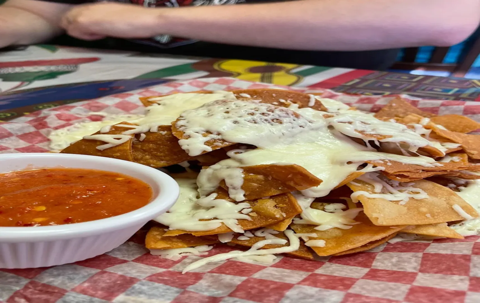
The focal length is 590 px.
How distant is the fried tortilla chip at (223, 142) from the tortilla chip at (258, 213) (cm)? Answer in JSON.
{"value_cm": 3.6}
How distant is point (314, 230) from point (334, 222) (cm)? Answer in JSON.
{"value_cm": 1.0}
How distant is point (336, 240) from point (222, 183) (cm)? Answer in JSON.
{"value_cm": 5.5}
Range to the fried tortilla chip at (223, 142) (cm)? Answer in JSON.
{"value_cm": 26.4}
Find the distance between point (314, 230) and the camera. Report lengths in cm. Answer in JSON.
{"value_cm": 25.4}
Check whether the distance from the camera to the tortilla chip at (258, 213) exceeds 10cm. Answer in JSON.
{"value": true}
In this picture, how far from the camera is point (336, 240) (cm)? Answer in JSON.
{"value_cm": 24.6}
